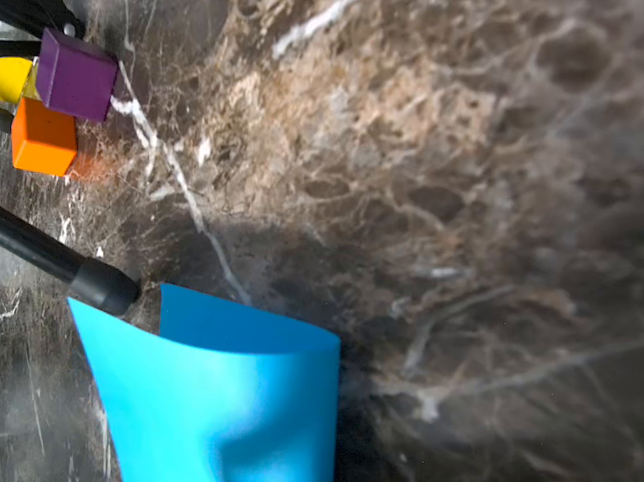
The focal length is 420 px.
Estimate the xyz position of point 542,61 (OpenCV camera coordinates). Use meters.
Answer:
(0.037, -0.029, 0.085)

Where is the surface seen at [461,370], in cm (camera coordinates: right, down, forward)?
(2.6, 2.4, 8.7)

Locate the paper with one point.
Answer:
(226,409)

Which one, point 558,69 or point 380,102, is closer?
point 558,69

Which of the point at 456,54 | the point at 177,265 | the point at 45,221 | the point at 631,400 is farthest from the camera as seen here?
the point at 45,221

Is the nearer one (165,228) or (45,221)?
(165,228)

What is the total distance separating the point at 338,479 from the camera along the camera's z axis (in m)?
0.102

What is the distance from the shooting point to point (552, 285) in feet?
0.262

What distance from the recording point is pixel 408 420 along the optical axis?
0.093 metres

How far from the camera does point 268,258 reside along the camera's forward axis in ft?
0.405

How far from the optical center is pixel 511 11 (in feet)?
0.291

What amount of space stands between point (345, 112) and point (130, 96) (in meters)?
0.131

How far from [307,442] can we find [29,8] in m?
0.256

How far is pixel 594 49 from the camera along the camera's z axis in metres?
0.080

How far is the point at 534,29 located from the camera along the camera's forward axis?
86 millimetres

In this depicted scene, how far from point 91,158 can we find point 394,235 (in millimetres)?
193

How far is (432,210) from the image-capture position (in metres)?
0.094

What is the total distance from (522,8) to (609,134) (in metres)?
0.027
